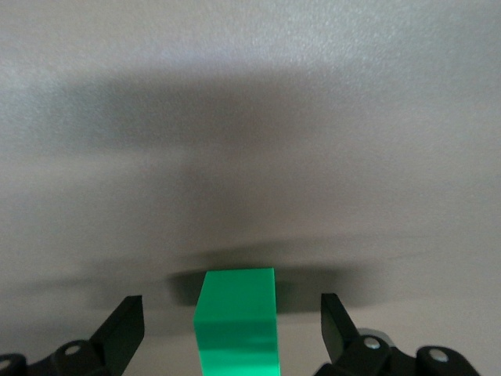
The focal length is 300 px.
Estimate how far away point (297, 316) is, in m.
0.159
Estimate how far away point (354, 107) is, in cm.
12.2
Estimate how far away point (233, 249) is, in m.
0.147
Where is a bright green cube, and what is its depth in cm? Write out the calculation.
Pixel: (236, 313)
Edges: (194, 326), (275, 321)
Apparent size = sqrt((275 - 194)^2 + (326 - 321)^2) = 81 px
Physical size ≈ 3.2 cm
Distance from the camera = focal length * physical size / apparent size = 300 * 3.2 / 81 = 11.9 cm
